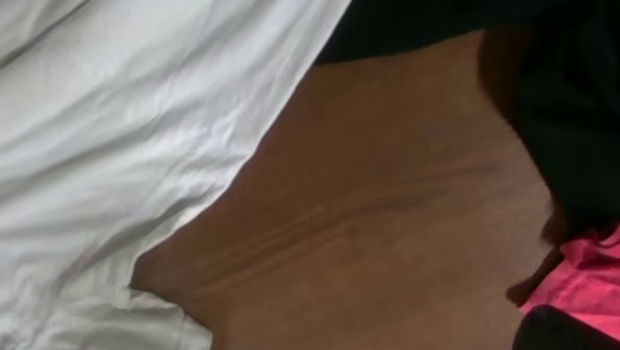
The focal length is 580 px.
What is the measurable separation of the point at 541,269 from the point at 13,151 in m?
0.368

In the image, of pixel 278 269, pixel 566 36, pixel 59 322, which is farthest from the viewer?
pixel 59 322

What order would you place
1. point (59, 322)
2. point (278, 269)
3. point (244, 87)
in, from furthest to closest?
point (59, 322), point (278, 269), point (244, 87)

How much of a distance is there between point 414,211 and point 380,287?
5.7cm

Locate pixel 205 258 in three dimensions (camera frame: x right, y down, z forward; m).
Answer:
(-0.075, 0.059, 0.407)

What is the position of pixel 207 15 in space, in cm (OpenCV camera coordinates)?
(-6.6, -10.3, 35.8)

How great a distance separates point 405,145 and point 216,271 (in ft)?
0.516

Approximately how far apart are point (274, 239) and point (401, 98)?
5.00 inches

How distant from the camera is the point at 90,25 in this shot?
1.198ft

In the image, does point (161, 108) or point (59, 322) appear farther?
point (59, 322)

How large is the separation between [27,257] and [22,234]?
0.060 ft

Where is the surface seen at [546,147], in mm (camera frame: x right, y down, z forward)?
(133, -16, 341)

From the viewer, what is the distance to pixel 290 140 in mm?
379

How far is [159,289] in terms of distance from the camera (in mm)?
417

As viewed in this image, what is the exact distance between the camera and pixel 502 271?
0.380 meters

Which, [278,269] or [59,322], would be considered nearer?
[278,269]

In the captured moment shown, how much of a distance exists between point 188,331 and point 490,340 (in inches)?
8.05

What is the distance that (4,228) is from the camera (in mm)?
423

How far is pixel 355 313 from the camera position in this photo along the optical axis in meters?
0.400

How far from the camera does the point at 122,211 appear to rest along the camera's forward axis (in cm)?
40.5

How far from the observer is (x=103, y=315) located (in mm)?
425

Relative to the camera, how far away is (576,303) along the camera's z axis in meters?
0.369

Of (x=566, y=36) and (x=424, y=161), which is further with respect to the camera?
(x=424, y=161)
